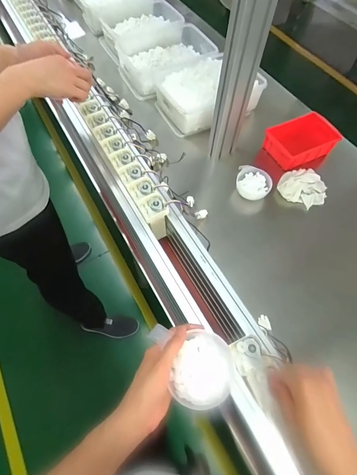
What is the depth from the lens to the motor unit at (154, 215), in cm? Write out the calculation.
Edge pixels: (143, 197), (165, 236)
True span parallel to the image plane ≈ 10.2 cm
Span in the image = √((165 − 143)² + (236 − 197)²) = 45 px
Focal length ≈ 280 px
Distance = focal length × true span / span in the image = 280 × 10.2 / 45 = 63.5 cm
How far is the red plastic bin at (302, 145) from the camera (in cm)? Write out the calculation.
Edge pixels: (268, 154), (336, 129)
True span parallel to the image plane ≈ 22.2 cm
Span in the image = √((336 − 268)² + (154 − 129)²) = 72 px
Distance = focal length × true span / span in the image = 280 × 22.2 / 72 = 86.3 cm
